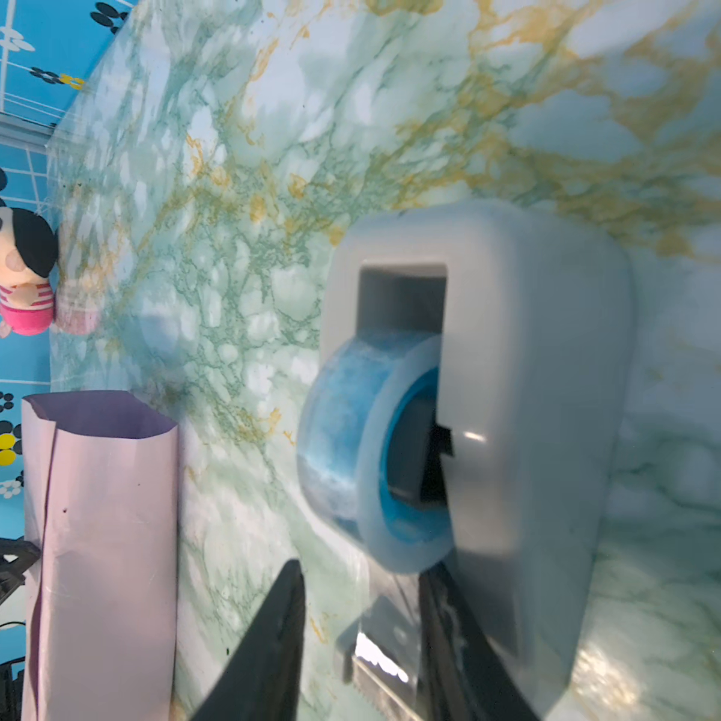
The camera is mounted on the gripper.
Query: If someone behind the camera can't find the tape located at column 351, row 449, should I say check to the right or left of the dispenser located at column 532, row 374?
Result: left
Query: Viewing this photo upside down, on which side of the tape located at column 351, row 449 does the dispenser located at column 532, row 374 appear: left or right?
Result: left
